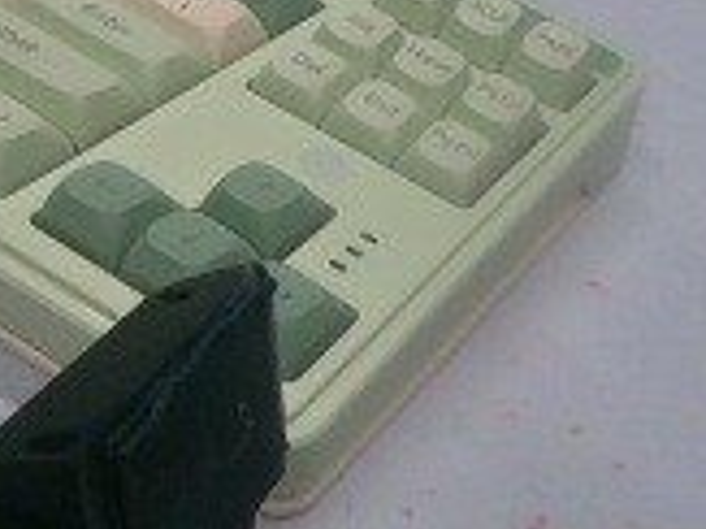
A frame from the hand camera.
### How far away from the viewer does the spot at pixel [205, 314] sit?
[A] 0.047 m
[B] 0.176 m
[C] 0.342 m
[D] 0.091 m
[D] 0.091 m

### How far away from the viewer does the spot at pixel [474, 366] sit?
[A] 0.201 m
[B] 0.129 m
[A] 0.201 m

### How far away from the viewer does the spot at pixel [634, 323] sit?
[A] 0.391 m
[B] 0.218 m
[B] 0.218 m

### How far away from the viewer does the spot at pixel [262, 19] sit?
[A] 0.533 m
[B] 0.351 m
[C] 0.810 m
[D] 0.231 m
[D] 0.231 m

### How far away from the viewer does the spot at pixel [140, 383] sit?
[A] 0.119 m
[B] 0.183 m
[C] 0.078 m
[C] 0.078 m

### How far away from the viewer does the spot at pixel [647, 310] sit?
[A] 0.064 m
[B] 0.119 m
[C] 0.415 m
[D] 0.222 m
[D] 0.222 m

